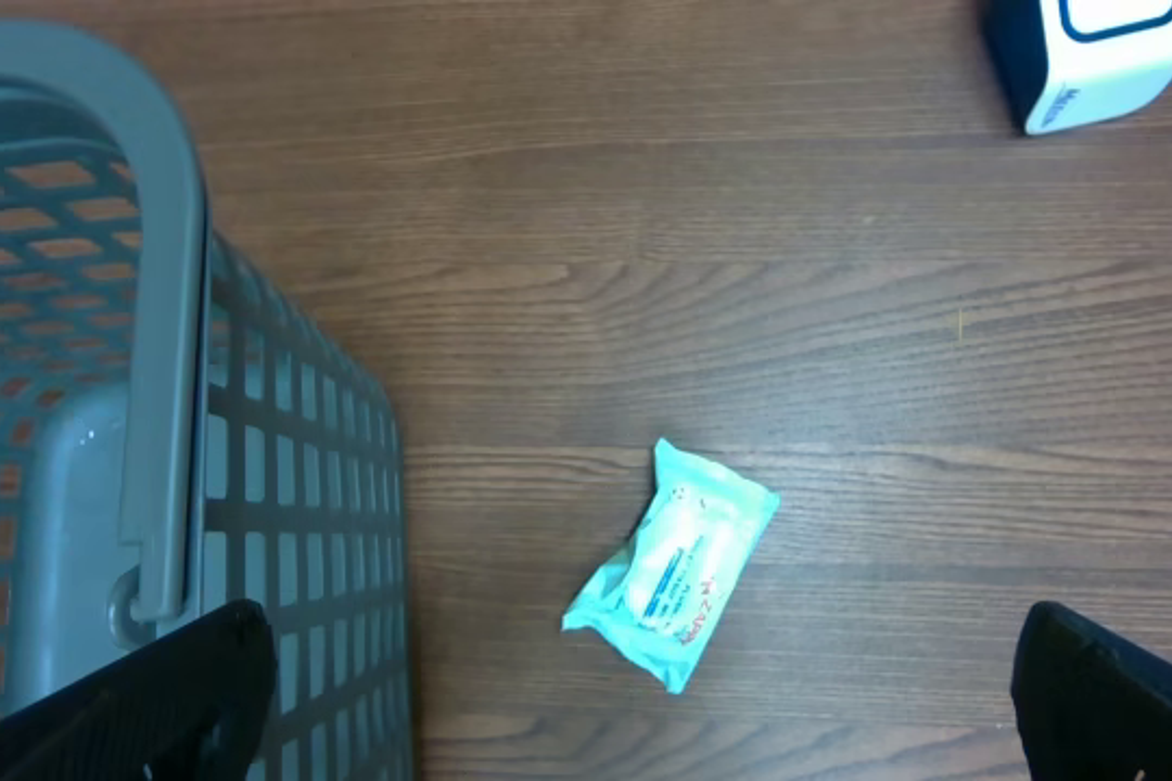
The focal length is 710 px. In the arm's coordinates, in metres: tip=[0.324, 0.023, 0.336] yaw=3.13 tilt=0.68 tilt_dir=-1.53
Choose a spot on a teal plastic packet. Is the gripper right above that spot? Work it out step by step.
Teal plastic packet: at (652, 599)
Where the gripper would land: (654, 573)
Error right in the picture ≈ -0.001 m
Error up in the picture ≈ -0.014 m
Picture right, in the arm's axes = (cos(yaw), sin(yaw)) = (cos(3.13), sin(3.13)) = (-1.000, 0.012)
Picture up, in the arm's axes = (-sin(yaw), cos(yaw)) = (-0.012, -1.000)
Move = error right × picture right + error up × picture up = -0.001 × (-1.000, 0.012) + (-0.014) × (-0.012, -1.000) = (0.001, 0.014) m
Goal = tip + move = (0.324, 0.023) + (0.001, 0.014) = (0.325, 0.037) m
Length of the move = √(0.001² + 0.014²) = 0.014 m
Lined up (within 0.02 m)? 0.014 < 0.02, so yes
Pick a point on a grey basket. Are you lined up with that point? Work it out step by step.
Grey basket: at (168, 432)
Where the gripper would land: (654, 573)
Error right in the picture ≈ -0.115 m
Error up in the picture ≈ 0.040 m
Picture right, in the arm's axes = (cos(yaw), sin(yaw)) = (cos(3.13), sin(3.13)) = (-1.000, 0.012)
Picture up, in the arm's axes = (-sin(yaw), cos(yaw)) = (-0.012, -1.000)
Move = error right × picture right + error up × picture up = -0.115 × (-1.000, 0.012) + 0.040 × (-0.012, -1.000) = (0.115, -0.041) m
Goal = tip + move = (0.324, 0.023) + (0.115, -0.041) = (0.439, -0.018) m
Length of the move = √(0.115² + (-0.041)²) = 0.122 m
Lined up (within 0.02 m)? 0.122 ≥ 0.02, so no
